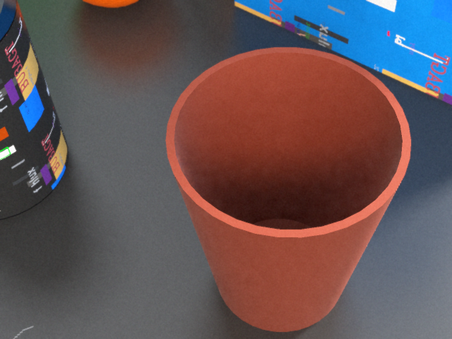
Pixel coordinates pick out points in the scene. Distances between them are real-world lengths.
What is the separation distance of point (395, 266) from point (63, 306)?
0.158 m

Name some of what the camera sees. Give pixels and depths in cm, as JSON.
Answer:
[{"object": "cup", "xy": [286, 174], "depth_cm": 32.6}]

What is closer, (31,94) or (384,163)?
(384,163)

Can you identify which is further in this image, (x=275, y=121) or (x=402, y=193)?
(x=402, y=193)

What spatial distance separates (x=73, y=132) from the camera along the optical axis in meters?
0.392

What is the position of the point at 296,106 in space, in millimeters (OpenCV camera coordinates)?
(30, -26, 295)

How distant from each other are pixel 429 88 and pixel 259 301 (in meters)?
0.178

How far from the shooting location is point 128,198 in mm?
365

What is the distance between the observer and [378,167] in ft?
0.902

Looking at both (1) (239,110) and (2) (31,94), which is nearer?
(1) (239,110)

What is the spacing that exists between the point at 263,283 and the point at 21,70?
0.458ft

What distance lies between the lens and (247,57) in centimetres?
27.4

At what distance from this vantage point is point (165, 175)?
14.66 inches

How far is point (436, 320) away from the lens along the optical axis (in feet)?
1.046

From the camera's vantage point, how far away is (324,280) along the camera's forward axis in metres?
0.268

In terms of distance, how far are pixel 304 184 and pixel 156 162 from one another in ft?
0.296

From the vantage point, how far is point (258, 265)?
25.1cm

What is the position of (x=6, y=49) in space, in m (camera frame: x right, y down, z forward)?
(-0.091, -0.050, 0.289)
